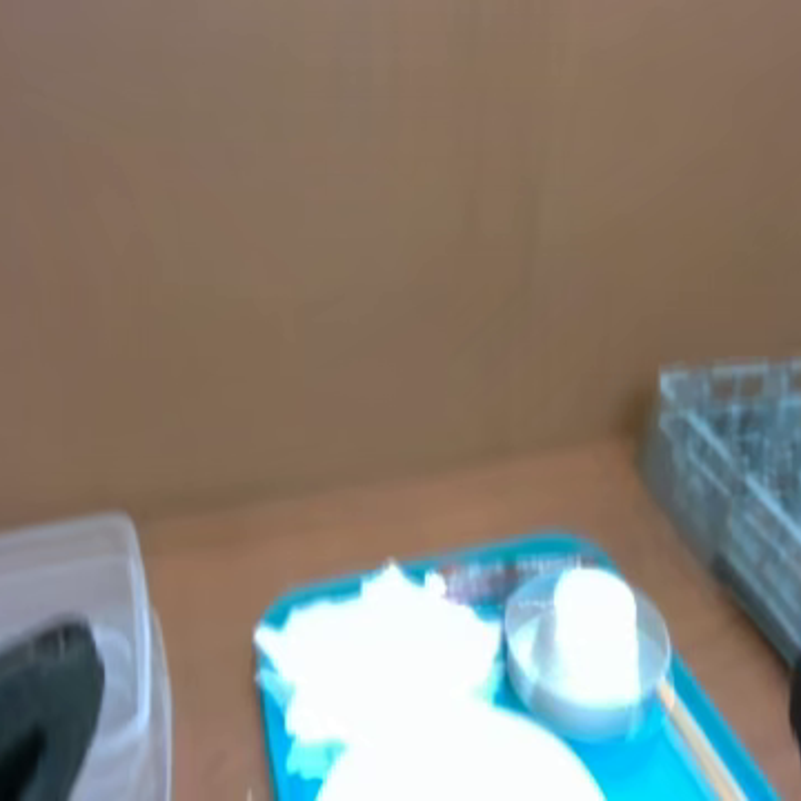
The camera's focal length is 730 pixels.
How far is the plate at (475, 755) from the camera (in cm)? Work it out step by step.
Physical size ≈ 15.8 cm
Edges: (343, 752), (572, 752)
Apparent size = 572 - 343 = 229 px
Distance = focal length · physical size / apparent size = 730 · 15.8 / 229 = 50.4 cm
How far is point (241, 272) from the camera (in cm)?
56.1
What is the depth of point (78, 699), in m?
0.090
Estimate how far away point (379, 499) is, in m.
0.730
